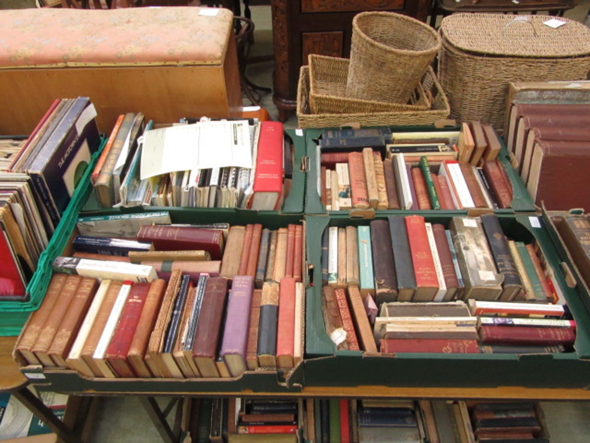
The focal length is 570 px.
Query: Taking depth into account, what's the distance between the brown leather-bound book located at [162, 328] and the maroon leather book located at [526, 335]? Answer in cm. A rough figure will do.
Result: 73 cm
Query: Taking depth into account, what's the distance between the red hardback book located at [429, 345] and the wicker basket located at [373, 117]? Answer in cm. A rough figure will do.
Result: 68 cm
Query: Taking depth into account, what's the distance between the purple cloth book located at [237, 325] and the leather book cover located at [210, 326]? Answer in cm. A rough figure will do.
Result: 6 cm
Query: Taking depth into account, what's the distance between the spot at [146, 267] and the spot at [126, 193]? Answer in cm. A rough figure will do.
Result: 22 cm
Query: Taking depth into account, what's the distance between the spot at [122, 380] and the spot at [419, 239]? Answer in cm. A rough figure will do.
Result: 70 cm
Query: how about the red hardback book located at [429, 345], is it farther than 220 cm from the camera
Result: No
Query: please estimate depth for the spot at [146, 267]
Answer in cm. A rough figure will do.
Result: 121 cm
